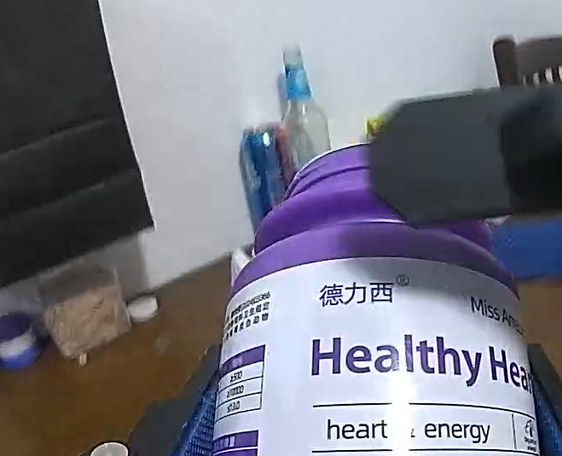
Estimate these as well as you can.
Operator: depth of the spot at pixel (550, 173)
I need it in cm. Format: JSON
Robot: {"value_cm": 6.8}
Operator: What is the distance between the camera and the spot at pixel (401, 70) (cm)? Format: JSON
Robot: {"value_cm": 86.3}
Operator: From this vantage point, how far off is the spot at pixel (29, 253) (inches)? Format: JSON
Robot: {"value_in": 19.1}
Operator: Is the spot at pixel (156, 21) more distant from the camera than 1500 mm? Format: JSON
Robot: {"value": false}
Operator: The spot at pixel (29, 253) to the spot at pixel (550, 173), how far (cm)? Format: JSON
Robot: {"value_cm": 51.2}
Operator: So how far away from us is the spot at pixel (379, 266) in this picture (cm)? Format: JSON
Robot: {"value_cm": 9.1}
